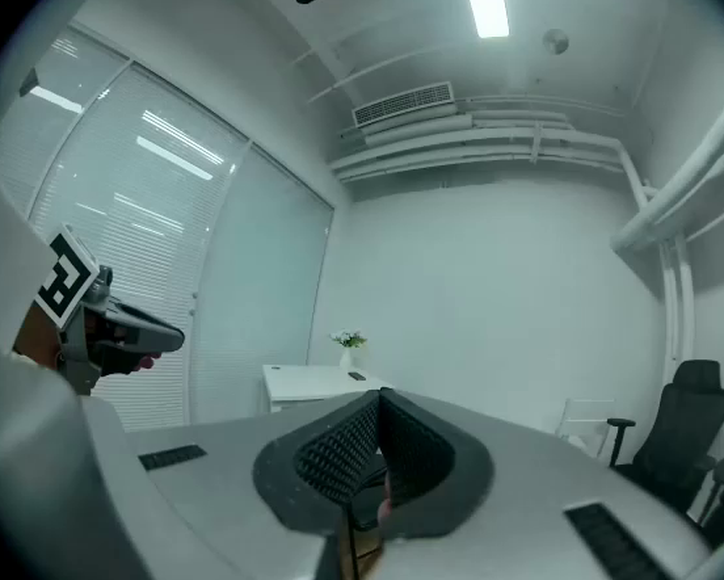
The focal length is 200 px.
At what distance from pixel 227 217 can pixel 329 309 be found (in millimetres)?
1371

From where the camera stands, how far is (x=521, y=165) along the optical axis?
1.479 m

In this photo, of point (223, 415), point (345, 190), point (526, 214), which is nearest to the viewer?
point (223, 415)

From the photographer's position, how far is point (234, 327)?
4.428 ft

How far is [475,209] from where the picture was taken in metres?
1.667

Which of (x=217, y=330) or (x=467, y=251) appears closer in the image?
(x=217, y=330)

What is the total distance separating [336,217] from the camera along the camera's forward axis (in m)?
2.247

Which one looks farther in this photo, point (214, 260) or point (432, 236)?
point (432, 236)

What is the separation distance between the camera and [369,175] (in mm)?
2092

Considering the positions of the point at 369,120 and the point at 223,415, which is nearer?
the point at 223,415

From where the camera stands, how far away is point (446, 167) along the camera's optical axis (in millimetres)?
1928

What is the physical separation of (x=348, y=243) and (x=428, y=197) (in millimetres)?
1072

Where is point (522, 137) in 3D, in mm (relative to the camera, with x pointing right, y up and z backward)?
(1294, 1289, -1086)

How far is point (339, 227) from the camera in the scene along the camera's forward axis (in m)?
2.304

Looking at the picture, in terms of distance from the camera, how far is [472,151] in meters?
1.421

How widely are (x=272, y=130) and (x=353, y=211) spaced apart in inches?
52.21

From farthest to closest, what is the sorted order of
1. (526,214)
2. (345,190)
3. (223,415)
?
1. (345,190)
2. (526,214)
3. (223,415)

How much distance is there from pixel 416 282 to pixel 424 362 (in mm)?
741

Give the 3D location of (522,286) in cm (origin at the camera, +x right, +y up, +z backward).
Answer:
(131.1, 3.1, -132.3)

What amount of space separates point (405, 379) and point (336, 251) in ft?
5.152

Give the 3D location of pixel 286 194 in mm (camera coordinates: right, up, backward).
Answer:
(-694, 858, -1664)

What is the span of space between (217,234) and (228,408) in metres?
1.292

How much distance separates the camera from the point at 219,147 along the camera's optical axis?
1.107m
